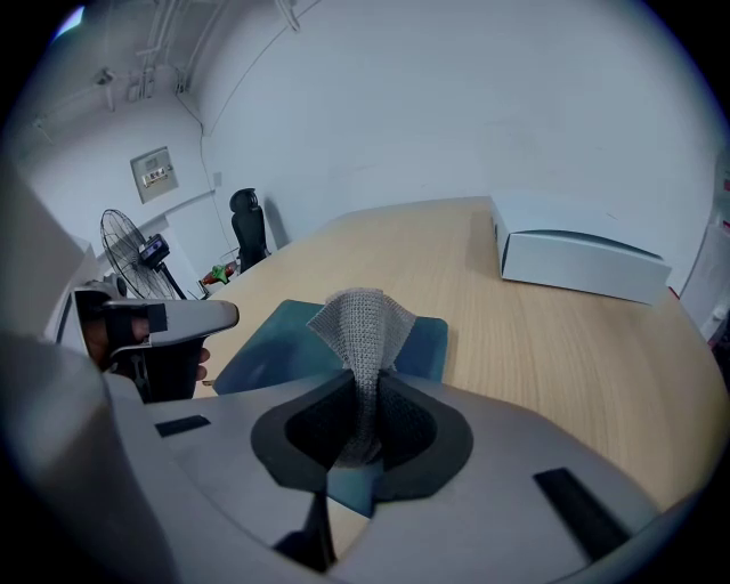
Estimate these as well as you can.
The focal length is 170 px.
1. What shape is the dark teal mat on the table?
It looks rectangular with rounded corners.
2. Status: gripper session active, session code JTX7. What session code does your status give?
It's JTX7.
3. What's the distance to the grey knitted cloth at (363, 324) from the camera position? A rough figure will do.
around 101 mm
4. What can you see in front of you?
My gripper is holding a grey woven cloth above a dark teal mat on a wooden table, with a white box, a fan and a black chair further away.
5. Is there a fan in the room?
Yes, there is a fan on the left.
